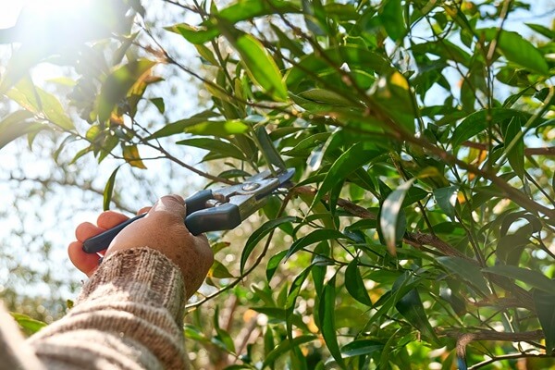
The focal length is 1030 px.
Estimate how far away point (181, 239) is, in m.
0.861
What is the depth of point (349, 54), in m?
0.764
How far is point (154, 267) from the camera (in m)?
0.796
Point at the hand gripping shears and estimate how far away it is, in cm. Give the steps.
Pixel: (213, 207)
Edges: (83, 250), (292, 176)
Size in the image = sqrt((292 - 83)^2 + (250 - 176)^2) = 222 px
True size: about 20.0 cm
Depth = focal length * true size / size in the image = 1030 * 20.0 / 222 = 92.8 cm
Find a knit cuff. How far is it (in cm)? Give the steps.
Pixel: (139, 280)
Edges: (93, 274), (184, 287)
Size in the image = sqrt((184 - 93)^2 + (287 - 274)^2) = 92 px
True size: about 7.0 cm
Depth = focal length * true size / size in the image = 1030 * 7.0 / 92 = 78.4 cm
